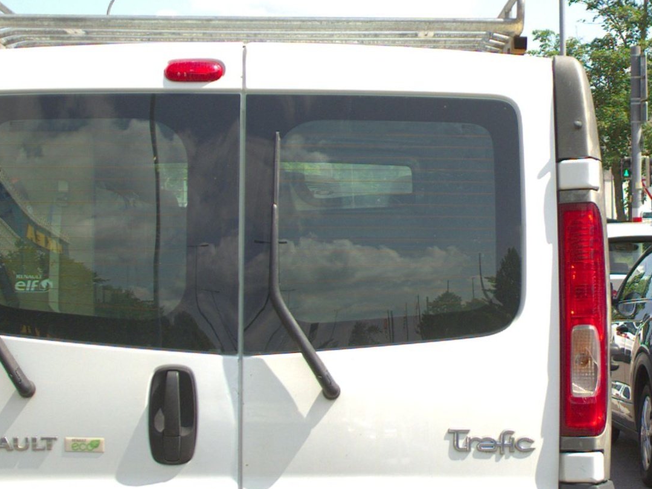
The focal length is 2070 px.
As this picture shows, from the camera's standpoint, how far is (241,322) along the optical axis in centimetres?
482

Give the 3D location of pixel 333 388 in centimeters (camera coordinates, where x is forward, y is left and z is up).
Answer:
(480, -2, -33)

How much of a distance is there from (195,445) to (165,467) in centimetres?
10

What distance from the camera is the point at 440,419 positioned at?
16.1ft

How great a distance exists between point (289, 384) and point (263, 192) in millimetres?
466

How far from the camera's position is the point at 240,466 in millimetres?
4878

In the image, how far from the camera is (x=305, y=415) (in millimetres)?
4841

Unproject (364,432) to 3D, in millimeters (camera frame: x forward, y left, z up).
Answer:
(4855, -91, -438)

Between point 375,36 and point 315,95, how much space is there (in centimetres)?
24

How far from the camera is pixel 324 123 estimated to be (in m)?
4.95

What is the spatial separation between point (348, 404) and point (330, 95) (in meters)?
0.74

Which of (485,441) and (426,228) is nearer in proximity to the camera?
(485,441)

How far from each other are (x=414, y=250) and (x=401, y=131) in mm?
2197

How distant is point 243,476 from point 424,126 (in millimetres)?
926

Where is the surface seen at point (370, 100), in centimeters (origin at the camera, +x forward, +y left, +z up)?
(492, -11, 34)

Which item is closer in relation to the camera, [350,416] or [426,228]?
[350,416]

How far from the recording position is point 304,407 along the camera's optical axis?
485 cm

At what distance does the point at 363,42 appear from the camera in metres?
5.12

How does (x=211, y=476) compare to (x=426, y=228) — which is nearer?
(x=211, y=476)

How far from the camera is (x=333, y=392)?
4847 mm

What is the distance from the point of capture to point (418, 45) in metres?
5.12
